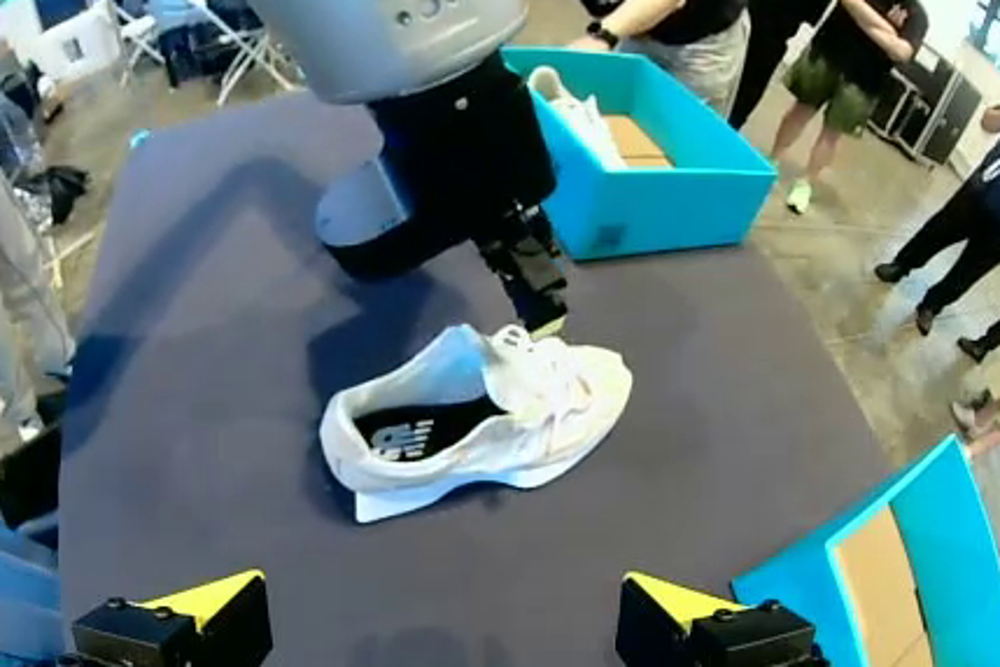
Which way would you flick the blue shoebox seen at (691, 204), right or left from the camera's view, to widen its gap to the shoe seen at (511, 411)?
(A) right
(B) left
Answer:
A
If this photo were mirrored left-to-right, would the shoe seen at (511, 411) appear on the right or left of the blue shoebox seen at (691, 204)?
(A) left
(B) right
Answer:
B
